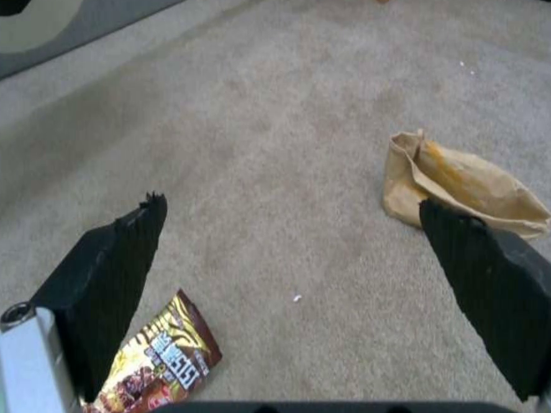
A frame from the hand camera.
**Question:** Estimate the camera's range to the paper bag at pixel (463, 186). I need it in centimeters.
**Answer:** 39.1 centimeters

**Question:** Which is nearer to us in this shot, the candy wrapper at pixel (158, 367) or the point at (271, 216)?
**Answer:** the candy wrapper at pixel (158, 367)

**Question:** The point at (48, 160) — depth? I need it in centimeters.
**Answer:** 45.9 centimeters

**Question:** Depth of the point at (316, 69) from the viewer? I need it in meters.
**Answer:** 0.643 meters

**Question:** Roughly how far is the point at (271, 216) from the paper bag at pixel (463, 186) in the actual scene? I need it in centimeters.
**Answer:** 25.0 centimeters

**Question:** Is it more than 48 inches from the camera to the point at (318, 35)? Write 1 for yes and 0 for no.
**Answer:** 0

